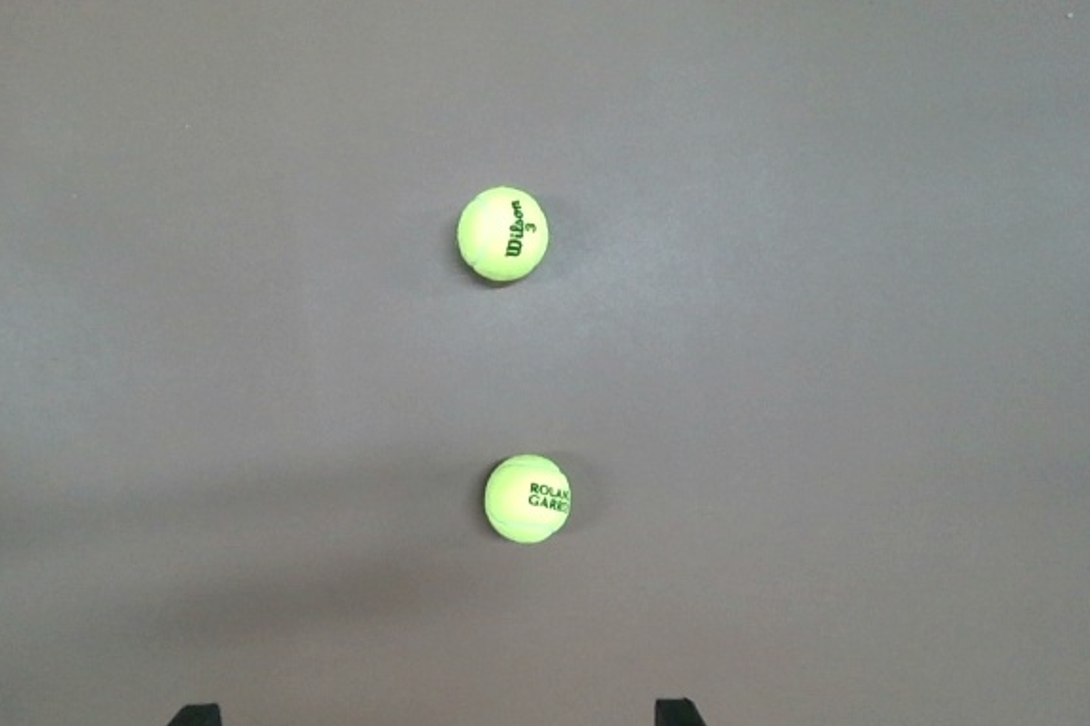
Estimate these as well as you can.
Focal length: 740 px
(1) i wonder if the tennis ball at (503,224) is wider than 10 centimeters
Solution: no
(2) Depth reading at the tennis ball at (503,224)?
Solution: 52.8 centimeters
